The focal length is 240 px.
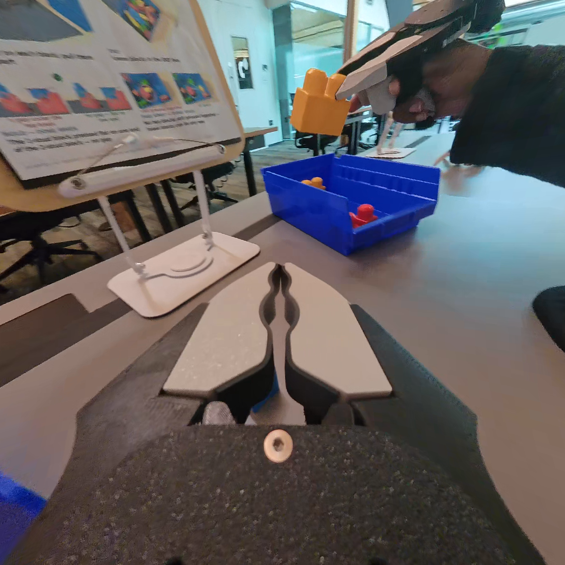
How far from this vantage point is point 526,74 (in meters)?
0.241

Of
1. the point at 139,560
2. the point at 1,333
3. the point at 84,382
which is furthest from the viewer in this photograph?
the point at 1,333

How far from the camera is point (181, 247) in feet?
1.545

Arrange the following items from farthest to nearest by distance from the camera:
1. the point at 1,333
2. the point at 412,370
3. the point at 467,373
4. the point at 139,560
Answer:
1. the point at 1,333
2. the point at 467,373
3. the point at 412,370
4. the point at 139,560

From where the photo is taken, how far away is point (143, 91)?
0.295 metres

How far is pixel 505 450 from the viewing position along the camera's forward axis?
6.85 inches

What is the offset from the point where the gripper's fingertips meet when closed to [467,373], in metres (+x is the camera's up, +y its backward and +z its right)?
(-0.095, -0.079, 0.175)

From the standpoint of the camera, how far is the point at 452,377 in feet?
0.723

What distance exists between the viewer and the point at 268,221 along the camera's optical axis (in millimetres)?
547

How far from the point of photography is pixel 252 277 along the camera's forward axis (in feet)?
0.362

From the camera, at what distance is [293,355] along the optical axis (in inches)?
2.89

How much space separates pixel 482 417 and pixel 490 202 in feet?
1.741

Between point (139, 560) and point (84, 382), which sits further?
point (84, 382)

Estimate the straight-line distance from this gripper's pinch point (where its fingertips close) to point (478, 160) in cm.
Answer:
31.6

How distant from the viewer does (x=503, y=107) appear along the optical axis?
0.832 feet

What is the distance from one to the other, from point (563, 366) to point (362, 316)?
0.271 metres

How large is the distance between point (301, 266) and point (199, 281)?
0.165m

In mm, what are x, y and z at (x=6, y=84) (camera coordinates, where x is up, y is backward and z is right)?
(183, -219, -256)

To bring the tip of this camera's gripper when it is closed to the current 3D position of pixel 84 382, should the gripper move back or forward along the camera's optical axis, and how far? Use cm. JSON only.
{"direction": "forward", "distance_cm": 10.6}

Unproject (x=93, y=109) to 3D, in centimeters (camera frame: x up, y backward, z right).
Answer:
(19.2, -26.3, -21.0)

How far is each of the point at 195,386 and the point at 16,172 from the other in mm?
311

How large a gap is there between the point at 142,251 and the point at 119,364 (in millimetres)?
281

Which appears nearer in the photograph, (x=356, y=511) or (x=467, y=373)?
(x=356, y=511)

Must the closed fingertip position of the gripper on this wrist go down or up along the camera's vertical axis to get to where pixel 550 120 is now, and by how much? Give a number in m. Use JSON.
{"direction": "up", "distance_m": 0.155}

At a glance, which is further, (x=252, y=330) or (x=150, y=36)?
(x=150, y=36)

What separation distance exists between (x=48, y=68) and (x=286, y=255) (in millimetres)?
345

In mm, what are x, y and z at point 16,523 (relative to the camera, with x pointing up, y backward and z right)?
(-167, -165, -185)
